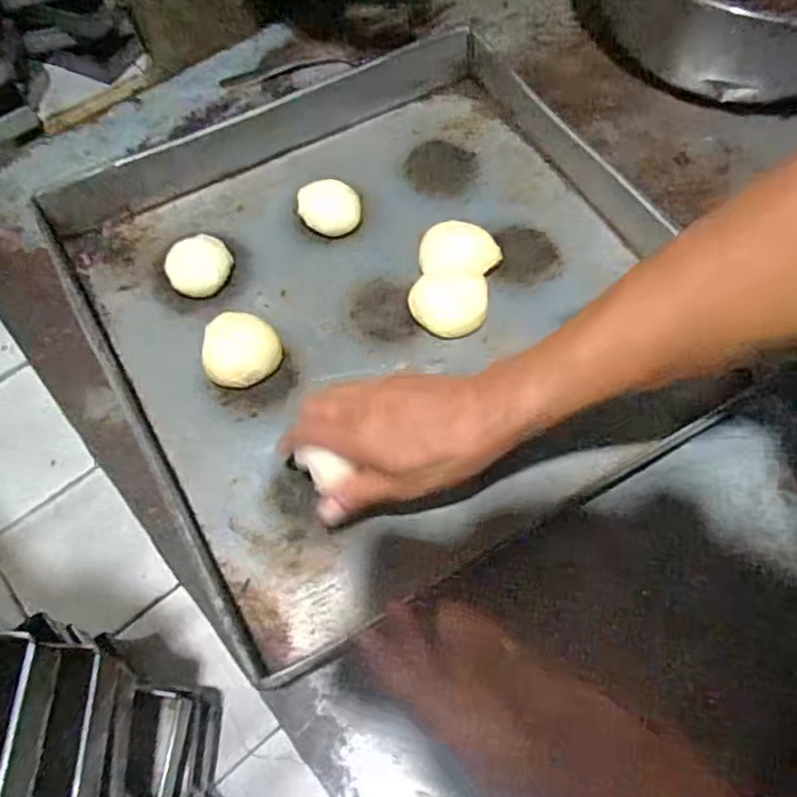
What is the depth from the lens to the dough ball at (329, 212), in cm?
61.0
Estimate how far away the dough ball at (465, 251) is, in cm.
59.7
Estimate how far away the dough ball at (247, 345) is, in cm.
54.5
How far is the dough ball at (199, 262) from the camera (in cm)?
58.6
